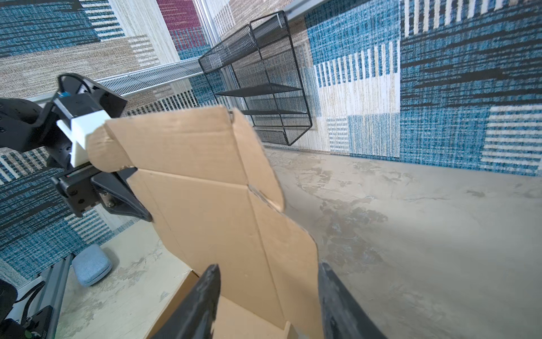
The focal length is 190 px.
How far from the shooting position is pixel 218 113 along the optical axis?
10.3cm

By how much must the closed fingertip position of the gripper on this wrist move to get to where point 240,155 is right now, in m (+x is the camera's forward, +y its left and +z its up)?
(0.017, 0.017, 0.058)

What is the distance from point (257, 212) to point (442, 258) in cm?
29.8

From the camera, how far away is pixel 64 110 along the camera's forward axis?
194mm

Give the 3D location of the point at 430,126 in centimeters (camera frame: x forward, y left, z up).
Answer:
(42.1, -36.1, 8.4)

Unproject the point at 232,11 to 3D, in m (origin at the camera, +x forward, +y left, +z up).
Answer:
(0.663, 0.122, 0.507)

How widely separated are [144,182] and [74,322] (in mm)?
401

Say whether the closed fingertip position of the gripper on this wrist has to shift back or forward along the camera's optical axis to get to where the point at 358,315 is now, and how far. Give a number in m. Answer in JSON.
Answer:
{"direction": "back", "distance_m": 0.031}

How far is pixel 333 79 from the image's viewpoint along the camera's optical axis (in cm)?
53.4

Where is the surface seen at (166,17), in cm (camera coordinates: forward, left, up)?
(68.3, 36.4, 50.5)

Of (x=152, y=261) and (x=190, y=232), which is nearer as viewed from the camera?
(x=190, y=232)

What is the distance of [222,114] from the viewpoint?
0.103 m

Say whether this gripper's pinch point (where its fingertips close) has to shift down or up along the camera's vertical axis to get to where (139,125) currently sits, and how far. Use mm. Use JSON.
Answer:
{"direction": "up", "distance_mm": 81}

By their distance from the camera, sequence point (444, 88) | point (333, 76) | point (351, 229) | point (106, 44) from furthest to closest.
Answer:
point (106, 44) > point (333, 76) > point (444, 88) > point (351, 229)

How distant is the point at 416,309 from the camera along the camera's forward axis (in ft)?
0.747

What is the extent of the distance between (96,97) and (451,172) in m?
0.606

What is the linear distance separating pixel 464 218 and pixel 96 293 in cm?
72.7

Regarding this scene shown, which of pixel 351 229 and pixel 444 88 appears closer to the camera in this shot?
pixel 351 229

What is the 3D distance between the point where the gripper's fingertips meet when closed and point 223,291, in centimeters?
20.7

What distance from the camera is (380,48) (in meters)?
0.425

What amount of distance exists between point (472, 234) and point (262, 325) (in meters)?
0.327

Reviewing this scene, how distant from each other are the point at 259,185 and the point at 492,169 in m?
0.521

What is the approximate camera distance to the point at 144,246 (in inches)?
20.14

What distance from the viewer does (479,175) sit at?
0.365m

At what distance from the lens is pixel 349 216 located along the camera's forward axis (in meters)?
0.379

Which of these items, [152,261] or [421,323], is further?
[152,261]

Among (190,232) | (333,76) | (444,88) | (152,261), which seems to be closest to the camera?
(190,232)
